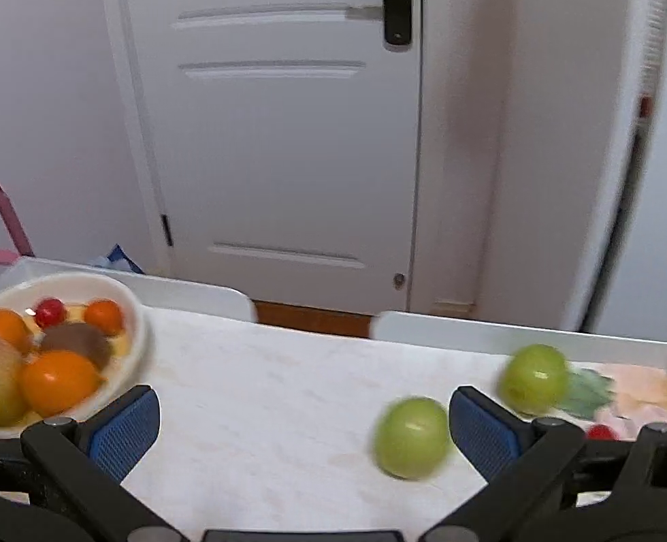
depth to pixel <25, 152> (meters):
0.99
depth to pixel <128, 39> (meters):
1.18
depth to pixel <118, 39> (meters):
1.18
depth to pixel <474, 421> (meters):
0.11
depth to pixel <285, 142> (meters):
1.25
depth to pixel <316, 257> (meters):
1.44
